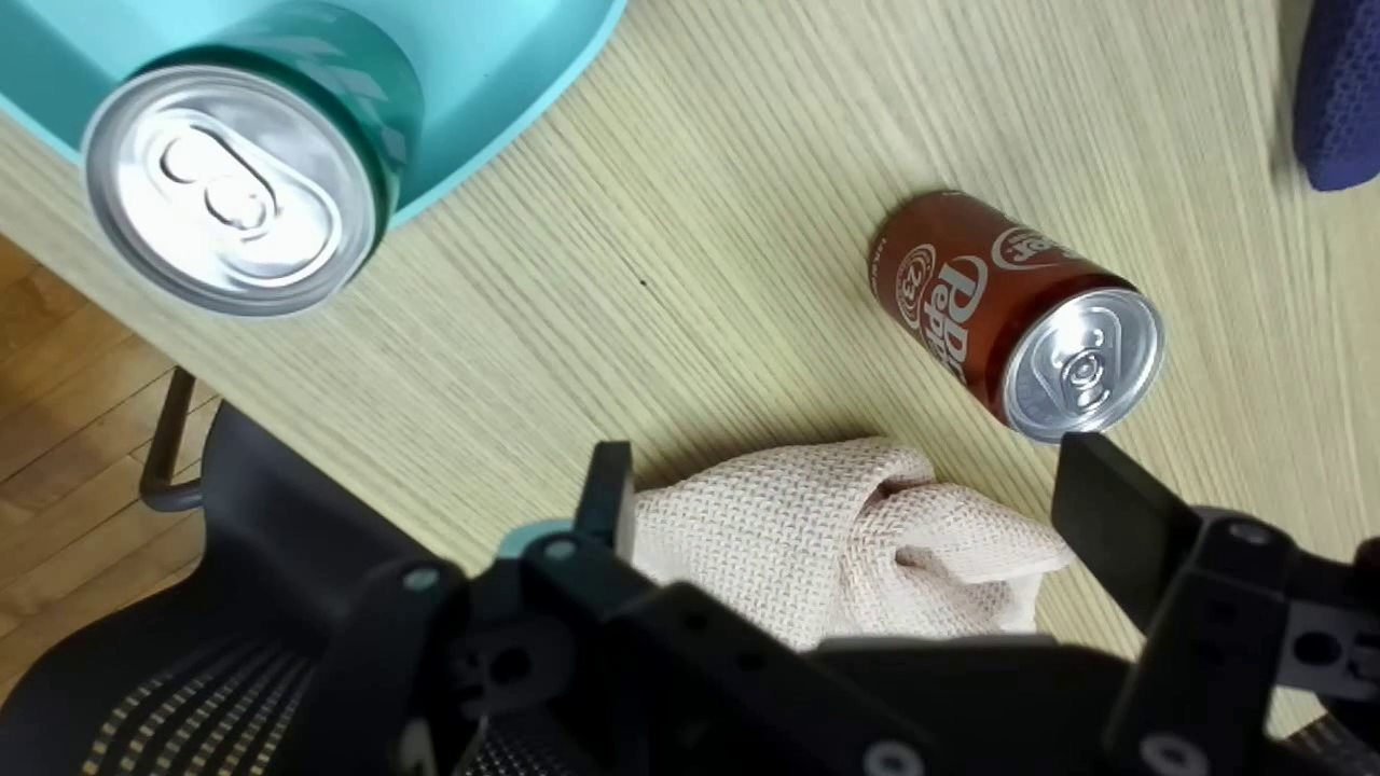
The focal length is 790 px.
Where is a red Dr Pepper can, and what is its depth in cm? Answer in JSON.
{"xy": [1003, 313], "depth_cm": 24.4}
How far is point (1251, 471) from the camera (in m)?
0.428
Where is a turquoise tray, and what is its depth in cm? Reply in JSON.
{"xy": [507, 64], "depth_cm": 26.3}
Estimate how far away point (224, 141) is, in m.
0.160
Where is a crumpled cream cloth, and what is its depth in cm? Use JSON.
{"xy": [775, 540], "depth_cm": 34.0}
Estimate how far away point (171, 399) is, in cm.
78.6
